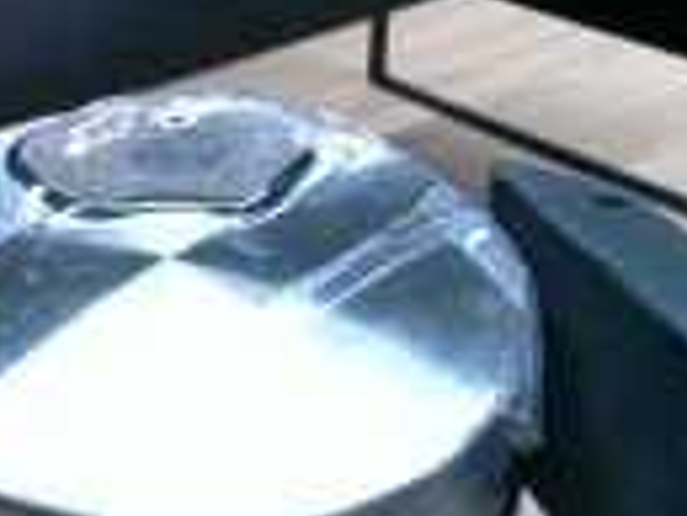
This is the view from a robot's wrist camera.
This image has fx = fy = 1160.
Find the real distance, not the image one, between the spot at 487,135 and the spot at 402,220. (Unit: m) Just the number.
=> 0.420
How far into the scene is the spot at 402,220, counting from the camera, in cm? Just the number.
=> 9.4
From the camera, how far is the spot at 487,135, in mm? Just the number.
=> 508
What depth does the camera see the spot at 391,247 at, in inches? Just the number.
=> 3.6
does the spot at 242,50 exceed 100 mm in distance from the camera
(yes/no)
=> Yes
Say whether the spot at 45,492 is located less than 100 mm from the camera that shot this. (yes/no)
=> Yes
